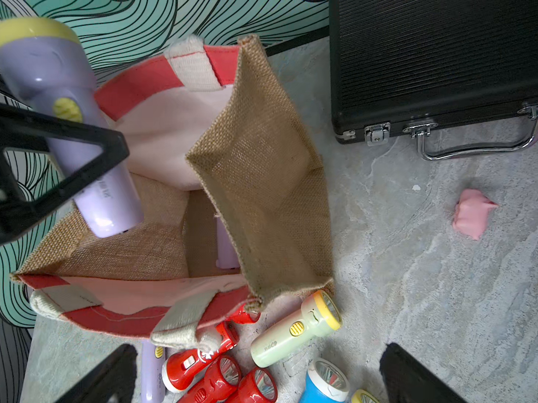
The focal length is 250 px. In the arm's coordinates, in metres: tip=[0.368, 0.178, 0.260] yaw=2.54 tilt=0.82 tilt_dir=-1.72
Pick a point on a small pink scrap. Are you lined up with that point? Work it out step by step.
Small pink scrap: at (473, 208)
Going straight down, the gripper lands at: (331, 311)
Offset right in the picture ≈ 0.148 m
Offset up in the picture ≈ 0.102 m
Picture right, in the arm's axes = (cos(yaw), sin(yaw)) = (cos(2.54), sin(2.54)) = (-0.824, 0.566)
Picture up, in the arm's axes = (-sin(yaw), cos(yaw)) = (-0.566, -0.824)
Move = offset right · picture right + offset up · picture up = 0.148 · (-0.824, 0.566) + 0.102 · (-0.566, -0.824) = (-0.180, 0.000) m
Target = tip + move = (0.368, 0.178) + (-0.180, 0.000) = (0.188, 0.178) m
Length of the move = √((-0.180)² + 0.000²) = 0.180 m
Lined up (within 0.02 m)? 0.180 ≥ 0.02, so no
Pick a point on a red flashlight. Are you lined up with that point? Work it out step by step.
Red flashlight: at (250, 402)
Going straight down, the gripper lands at: (331, 311)
Offset right in the picture ≈ -0.105 m
Offset up in the picture ≈ -0.106 m
Picture right, in the arm's axes = (cos(yaw), sin(yaw)) = (cos(2.54), sin(2.54)) = (-0.824, 0.566)
Picture up, in the arm's axes = (-sin(yaw), cos(yaw)) = (-0.566, -0.824)
Move = offset right · picture right + offset up · picture up = -0.105 · (-0.824, 0.566) + (-0.106) · (-0.566, -0.824) = (0.147, 0.028) m
Target = tip + move = (0.368, 0.178) + (0.147, 0.028) = (0.515, 0.206) m
Length of the move = √(0.147² + 0.028²) = 0.150 m
Lined up (within 0.02 m)? 0.150 ≥ 0.02, so no
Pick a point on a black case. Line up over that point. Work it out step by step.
Black case: at (451, 61)
Going straight down, the gripper lands at: (331, 311)
Offset right in the picture ≈ 0.144 m
Offset up in the picture ≈ 0.247 m
Picture right, in the arm's axes = (cos(yaw), sin(yaw)) = (cos(2.54), sin(2.54)) = (-0.824, 0.566)
Picture up, in the arm's axes = (-sin(yaw), cos(yaw)) = (-0.566, -0.824)
Move = offset right · picture right + offset up · picture up = 0.144 · (-0.824, 0.566) + 0.247 · (-0.566, -0.824) = (-0.258, -0.122) m
Target = tip + move = (0.368, 0.178) + (-0.258, -0.122) = (0.110, 0.056) m
Length of the move = √((-0.258)² + (-0.122)²) = 0.285 m
Lined up to begin with (within 0.02 m)? 0.285 ≥ 0.02, so no
